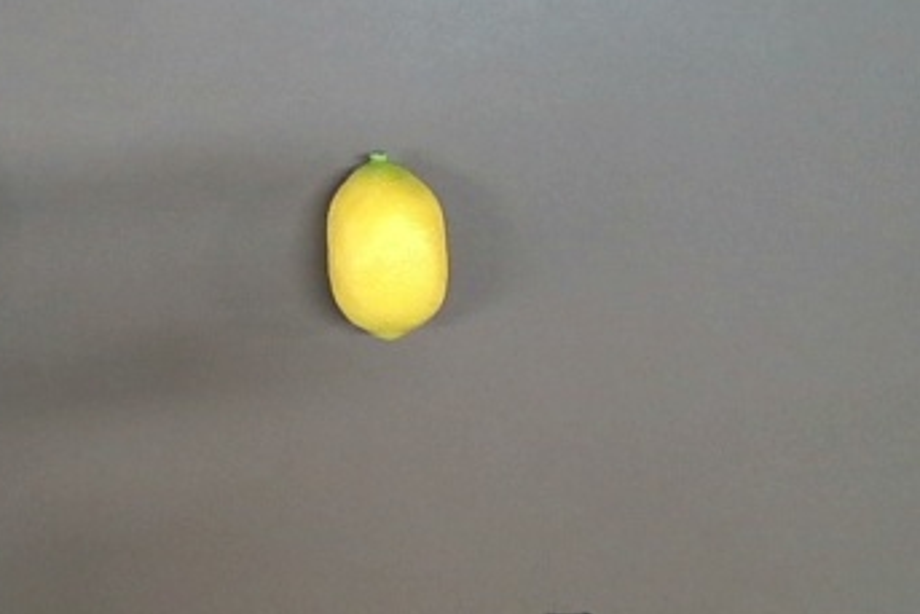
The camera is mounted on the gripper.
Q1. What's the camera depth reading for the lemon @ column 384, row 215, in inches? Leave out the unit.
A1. 19.8

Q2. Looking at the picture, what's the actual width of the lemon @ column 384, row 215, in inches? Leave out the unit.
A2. 2.3

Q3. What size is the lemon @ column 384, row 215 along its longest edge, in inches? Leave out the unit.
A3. 3.6

